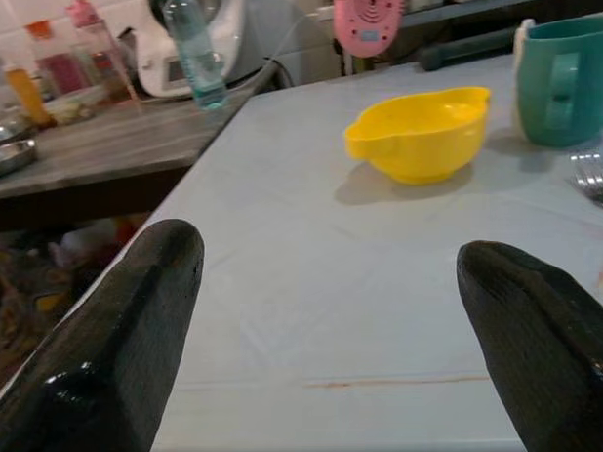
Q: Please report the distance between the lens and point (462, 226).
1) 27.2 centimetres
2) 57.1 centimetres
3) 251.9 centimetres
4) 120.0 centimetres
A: 1
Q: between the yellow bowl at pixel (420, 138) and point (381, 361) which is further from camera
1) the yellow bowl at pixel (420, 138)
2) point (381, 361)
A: 1
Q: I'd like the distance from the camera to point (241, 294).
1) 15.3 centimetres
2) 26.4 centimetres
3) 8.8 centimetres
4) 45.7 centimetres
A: 2
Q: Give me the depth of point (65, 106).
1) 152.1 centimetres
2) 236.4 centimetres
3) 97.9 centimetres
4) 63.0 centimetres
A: 3
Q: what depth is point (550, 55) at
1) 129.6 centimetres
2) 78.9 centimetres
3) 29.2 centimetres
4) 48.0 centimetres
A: 3
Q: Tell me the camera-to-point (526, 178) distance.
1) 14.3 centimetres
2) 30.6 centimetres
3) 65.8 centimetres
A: 2
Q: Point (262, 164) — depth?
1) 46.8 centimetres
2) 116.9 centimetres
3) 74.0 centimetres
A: 1
